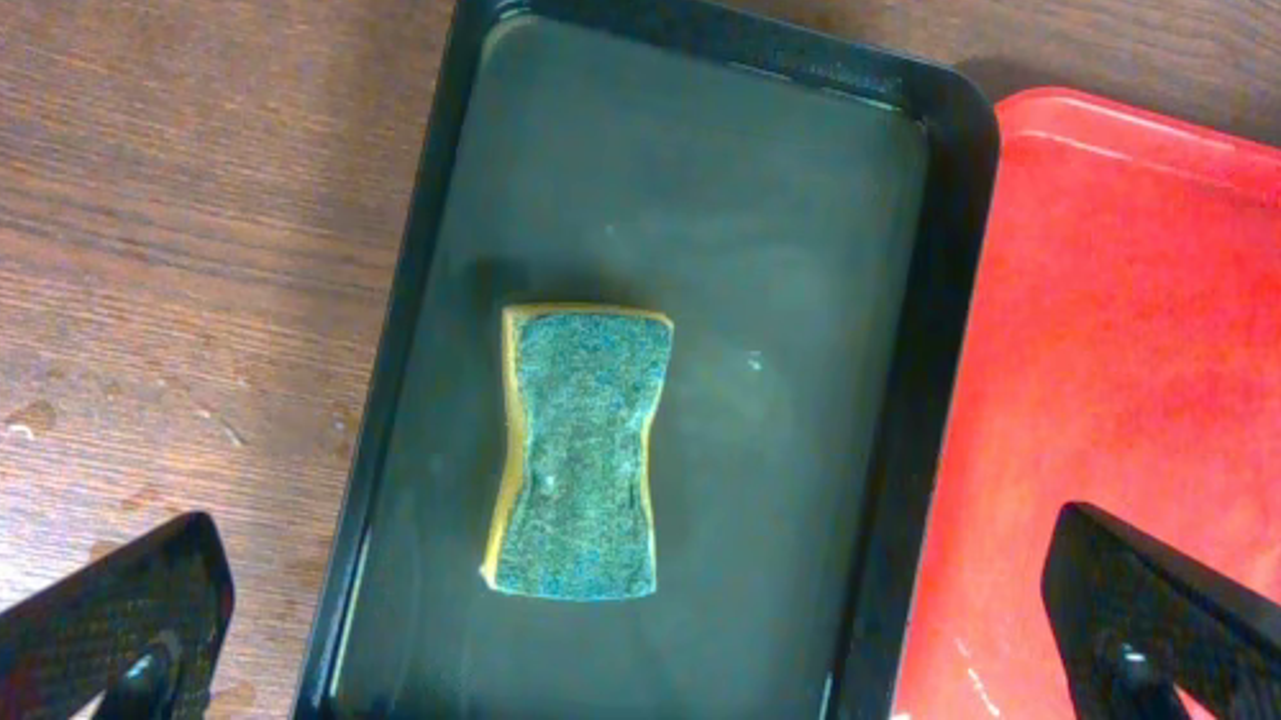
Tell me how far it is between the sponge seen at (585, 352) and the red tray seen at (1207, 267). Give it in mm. around 268 mm
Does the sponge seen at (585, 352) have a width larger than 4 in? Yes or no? no
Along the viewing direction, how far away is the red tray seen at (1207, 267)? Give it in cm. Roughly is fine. around 35 cm
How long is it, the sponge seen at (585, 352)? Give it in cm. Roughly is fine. around 9 cm
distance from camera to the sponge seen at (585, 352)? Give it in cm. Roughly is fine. around 27 cm
